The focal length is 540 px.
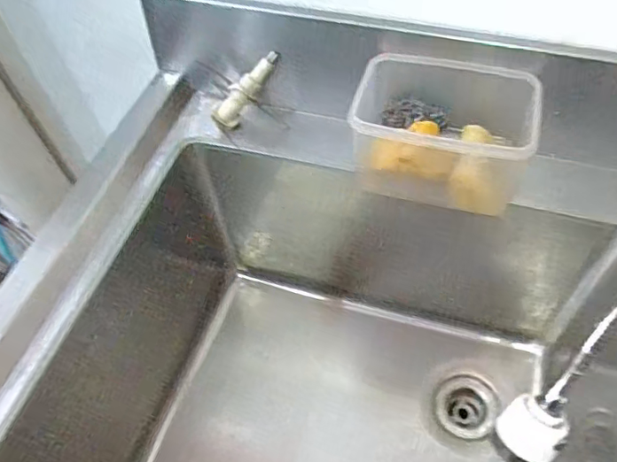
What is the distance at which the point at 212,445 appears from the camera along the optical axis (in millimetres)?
727

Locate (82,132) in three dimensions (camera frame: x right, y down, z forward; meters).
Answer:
(-0.370, -0.162, 0.898)

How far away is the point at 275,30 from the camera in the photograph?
65.9 cm

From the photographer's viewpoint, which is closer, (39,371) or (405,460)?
(39,371)

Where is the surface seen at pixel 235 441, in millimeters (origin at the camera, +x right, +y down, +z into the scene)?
(-99, 285, 733)

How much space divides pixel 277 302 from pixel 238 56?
1.231 ft

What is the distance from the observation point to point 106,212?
1.879 feet

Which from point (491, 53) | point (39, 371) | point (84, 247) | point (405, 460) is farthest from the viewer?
point (405, 460)

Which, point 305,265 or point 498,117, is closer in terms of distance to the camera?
point 498,117

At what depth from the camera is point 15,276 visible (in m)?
0.518

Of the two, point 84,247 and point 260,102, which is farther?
point 260,102

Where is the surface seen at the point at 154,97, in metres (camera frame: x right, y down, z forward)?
(-0.199, -0.173, 0.705)

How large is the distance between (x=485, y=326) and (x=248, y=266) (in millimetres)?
369

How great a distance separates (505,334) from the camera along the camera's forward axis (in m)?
0.788

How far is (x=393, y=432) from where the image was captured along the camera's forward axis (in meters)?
0.740

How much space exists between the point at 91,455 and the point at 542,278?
23.56 inches

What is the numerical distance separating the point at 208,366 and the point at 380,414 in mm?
258

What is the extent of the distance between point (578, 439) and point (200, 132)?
1.958 feet

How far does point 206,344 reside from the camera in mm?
810

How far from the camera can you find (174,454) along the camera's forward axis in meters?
0.718

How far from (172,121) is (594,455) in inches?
25.57

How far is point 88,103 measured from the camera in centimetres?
87.9

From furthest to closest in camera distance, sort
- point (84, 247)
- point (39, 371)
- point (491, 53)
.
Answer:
point (491, 53) > point (84, 247) > point (39, 371)
